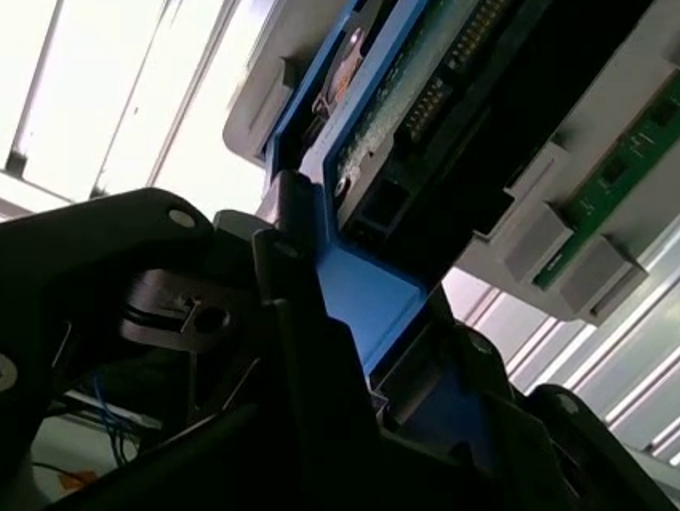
In camera coordinates, the disk at pixel (460, 47) has a depth of 117 mm.
In camera coordinates, the point at (597, 385) has a depth of 370 mm.
In camera coordinates, the point at (384, 324) has a depth of 133 mm.
In camera coordinates, the point at (536, 479) has a depth of 86 mm.
